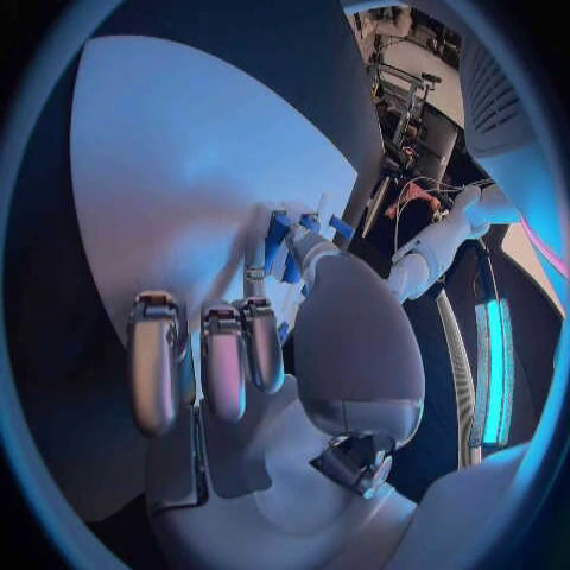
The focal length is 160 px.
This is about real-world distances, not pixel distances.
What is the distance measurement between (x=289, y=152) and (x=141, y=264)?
0.120 metres

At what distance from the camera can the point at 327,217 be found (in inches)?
9.57

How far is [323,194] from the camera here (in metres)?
0.198

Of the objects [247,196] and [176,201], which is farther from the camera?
[247,196]

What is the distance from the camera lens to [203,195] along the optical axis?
3.06 inches

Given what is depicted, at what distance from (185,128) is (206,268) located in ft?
0.233

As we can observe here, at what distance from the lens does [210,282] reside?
113mm

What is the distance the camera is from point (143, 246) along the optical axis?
61mm

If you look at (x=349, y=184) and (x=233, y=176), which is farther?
(x=349, y=184)

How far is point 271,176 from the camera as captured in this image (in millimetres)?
112

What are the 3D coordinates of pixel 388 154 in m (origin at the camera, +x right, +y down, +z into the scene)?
(0.415, -0.400, 0.465)

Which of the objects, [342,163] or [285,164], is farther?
[342,163]

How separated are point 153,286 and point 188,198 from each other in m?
0.045

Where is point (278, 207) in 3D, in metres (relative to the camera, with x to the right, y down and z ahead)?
(-0.003, -0.054, 0.137)

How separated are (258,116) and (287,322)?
13.11 inches

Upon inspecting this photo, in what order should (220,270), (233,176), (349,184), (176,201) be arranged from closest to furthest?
(176,201), (233,176), (220,270), (349,184)

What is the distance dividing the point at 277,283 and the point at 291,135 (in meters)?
0.142

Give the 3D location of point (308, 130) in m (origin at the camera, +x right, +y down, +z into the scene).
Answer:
(0.023, -0.108, 0.116)

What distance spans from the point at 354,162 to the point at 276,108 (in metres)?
0.228

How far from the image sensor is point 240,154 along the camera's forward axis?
8.3 centimetres

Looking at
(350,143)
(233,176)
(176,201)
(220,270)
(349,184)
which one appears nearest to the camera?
(176,201)

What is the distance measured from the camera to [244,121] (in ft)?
0.239

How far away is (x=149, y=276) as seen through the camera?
0.230 ft
